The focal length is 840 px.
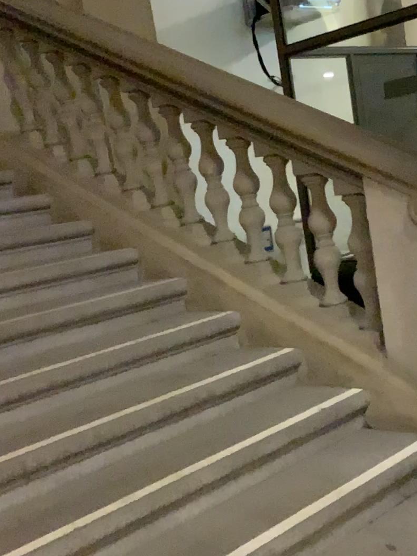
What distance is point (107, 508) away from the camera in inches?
95.7

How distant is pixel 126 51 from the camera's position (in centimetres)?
407

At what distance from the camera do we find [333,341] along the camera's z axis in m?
3.34

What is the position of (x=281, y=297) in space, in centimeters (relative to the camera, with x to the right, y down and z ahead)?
(31, 8, 357)

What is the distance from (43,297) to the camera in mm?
3637

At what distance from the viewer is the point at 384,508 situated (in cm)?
275

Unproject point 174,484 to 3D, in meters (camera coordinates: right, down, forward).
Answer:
(-0.11, 0.65, 2.61)

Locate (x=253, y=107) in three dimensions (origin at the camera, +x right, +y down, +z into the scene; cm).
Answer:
(19, -70, 354)

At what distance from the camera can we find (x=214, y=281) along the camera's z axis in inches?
150

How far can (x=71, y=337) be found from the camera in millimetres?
3394

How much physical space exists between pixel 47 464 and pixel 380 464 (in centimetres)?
110

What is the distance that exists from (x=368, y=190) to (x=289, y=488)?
1.11m

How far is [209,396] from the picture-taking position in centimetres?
316

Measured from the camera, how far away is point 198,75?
12.3 feet
